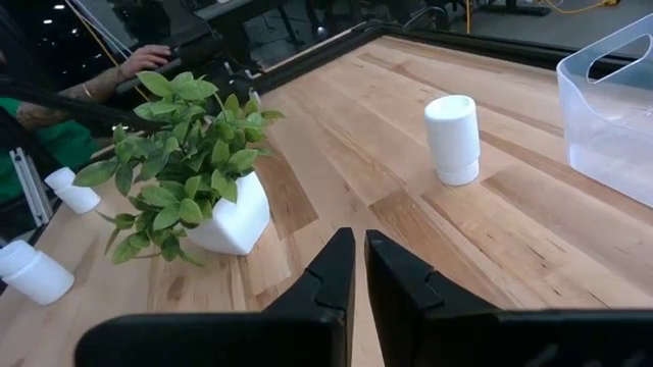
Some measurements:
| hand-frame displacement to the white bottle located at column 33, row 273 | left 33.0 cm / down 15.5 cm / forward 19.7 cm |
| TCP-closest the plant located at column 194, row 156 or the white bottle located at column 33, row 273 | the plant |
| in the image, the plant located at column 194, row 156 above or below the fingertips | above |
